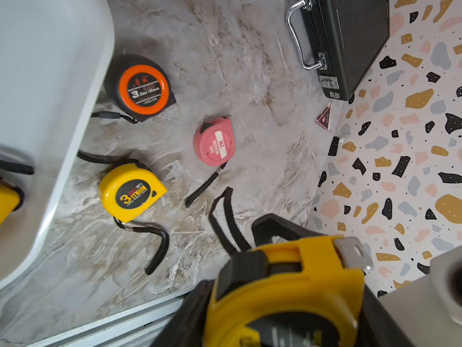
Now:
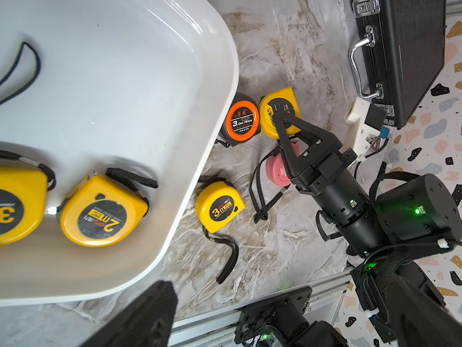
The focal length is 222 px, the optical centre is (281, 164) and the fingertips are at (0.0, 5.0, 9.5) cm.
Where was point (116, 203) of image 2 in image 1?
out of view
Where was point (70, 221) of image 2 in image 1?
out of view
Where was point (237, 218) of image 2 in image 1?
[162, 203]
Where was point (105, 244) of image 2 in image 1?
out of view
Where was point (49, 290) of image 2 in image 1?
out of view
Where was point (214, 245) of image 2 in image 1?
[135, 234]
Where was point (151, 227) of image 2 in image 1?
[25, 222]
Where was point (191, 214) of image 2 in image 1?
[96, 203]
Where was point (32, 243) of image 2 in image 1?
out of view
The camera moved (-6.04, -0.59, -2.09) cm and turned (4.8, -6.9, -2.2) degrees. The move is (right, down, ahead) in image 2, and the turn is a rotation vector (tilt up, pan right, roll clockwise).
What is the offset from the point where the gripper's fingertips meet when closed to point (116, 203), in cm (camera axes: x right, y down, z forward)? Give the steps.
Same point in image 1: out of view, so can't triangulate
Depth ~ 20.7 cm
Right of the camera ~ -15.4 cm
Down from the camera ~ 3.4 cm
From the fingertips = (right, down, depth) - fingertips = (-15.4, 3.4, 20.7) - (0.0, 5.0, 9.5) = (-15.4, -1.6, 11.2) cm
Between the fingers? no
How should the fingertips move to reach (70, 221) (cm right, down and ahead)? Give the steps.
Same point in image 1: out of view, so can't triangulate
Depth ~ 18.7 cm
Right of the camera ~ -17.8 cm
Down from the camera ~ 4.4 cm
From the fingertips = (right, down, depth) - fingertips = (-17.8, 4.4, 18.7) - (0.0, 5.0, 9.5) = (-17.8, -0.6, 9.2) cm
Between the fingers? no
